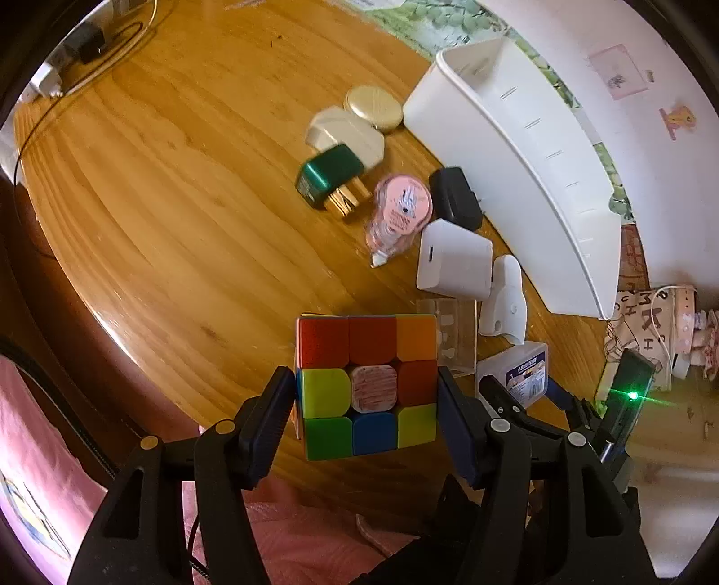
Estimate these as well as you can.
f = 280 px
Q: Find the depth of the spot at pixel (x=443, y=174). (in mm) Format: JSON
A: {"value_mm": 207}
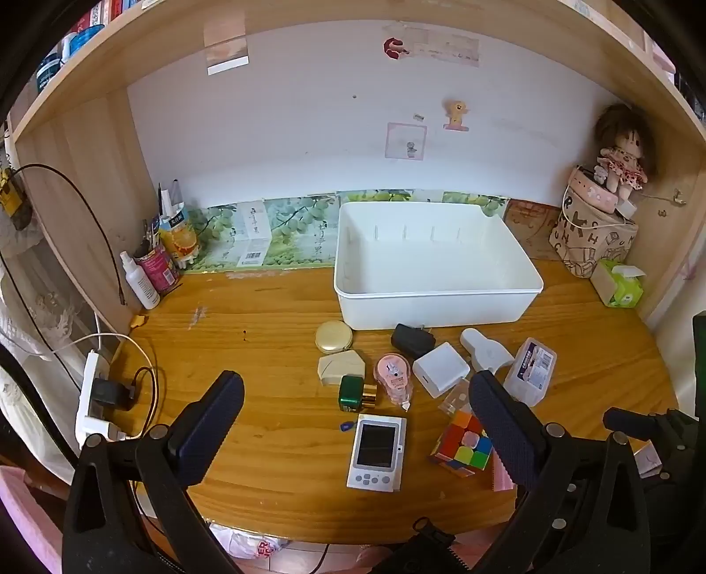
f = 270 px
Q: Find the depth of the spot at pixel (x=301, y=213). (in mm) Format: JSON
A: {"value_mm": 541}
